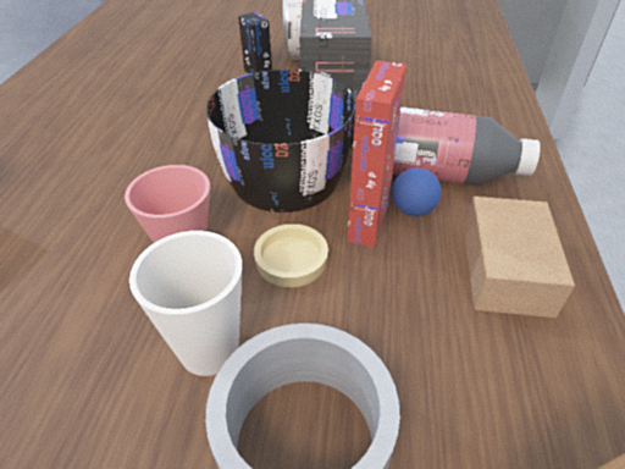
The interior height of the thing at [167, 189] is 5.0 centimeters.
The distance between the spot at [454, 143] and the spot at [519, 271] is 13.0 centimeters.
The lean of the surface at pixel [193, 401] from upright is 90°.
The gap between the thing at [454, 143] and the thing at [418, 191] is 0.7 centimeters.
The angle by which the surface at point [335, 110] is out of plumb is 5°.
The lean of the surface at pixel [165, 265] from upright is 7°.
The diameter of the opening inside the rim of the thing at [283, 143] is 11.9 centimeters.
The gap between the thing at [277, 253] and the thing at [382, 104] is 2.1 centimeters.
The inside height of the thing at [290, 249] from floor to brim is 0.9 centimeters.
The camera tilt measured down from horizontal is 44°.
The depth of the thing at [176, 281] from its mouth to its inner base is 7.1 centimeters.
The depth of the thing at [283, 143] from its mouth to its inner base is 7.4 centimeters.
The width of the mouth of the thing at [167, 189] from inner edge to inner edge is 5.5 centimeters.
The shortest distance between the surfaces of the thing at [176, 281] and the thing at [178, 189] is 5.0 centimeters.
